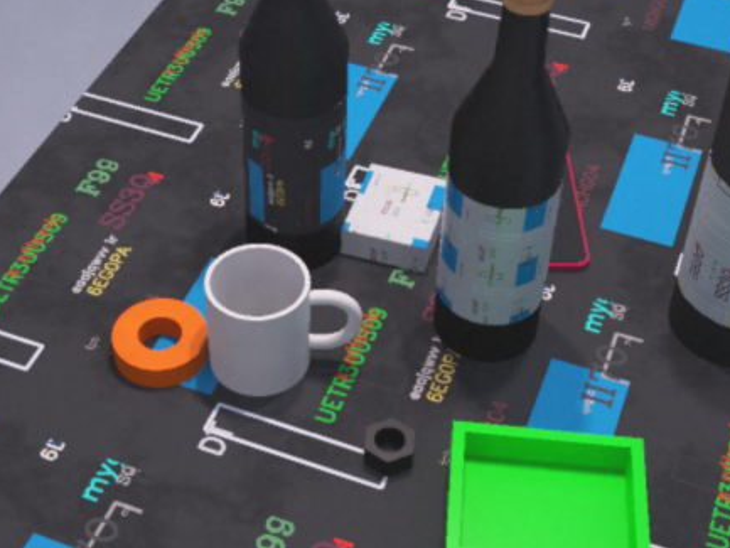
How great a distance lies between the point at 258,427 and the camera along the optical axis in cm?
95.8

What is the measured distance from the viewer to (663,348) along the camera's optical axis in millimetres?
1020

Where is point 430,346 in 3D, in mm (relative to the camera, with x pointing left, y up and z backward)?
(-47, -52, -1014)

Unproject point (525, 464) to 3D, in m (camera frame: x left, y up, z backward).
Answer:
(-0.106, -0.126, -0.940)

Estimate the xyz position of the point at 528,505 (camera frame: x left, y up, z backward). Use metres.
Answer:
(-0.106, -0.149, -0.918)

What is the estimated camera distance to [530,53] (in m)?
0.837

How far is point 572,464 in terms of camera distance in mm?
941

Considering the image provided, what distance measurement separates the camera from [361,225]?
3.482 feet

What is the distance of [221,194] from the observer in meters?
1.119

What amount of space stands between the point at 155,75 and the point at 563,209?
382 millimetres

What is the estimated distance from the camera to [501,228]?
91.0 centimetres

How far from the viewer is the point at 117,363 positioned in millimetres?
988

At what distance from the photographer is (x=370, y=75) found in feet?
4.046
